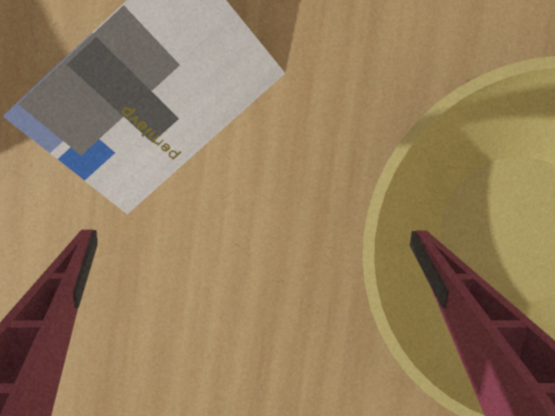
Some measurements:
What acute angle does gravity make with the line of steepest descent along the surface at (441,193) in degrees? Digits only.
48
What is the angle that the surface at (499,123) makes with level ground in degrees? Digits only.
45
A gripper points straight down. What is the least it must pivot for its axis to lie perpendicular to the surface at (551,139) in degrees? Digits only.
43
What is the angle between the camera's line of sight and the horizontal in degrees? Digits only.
80
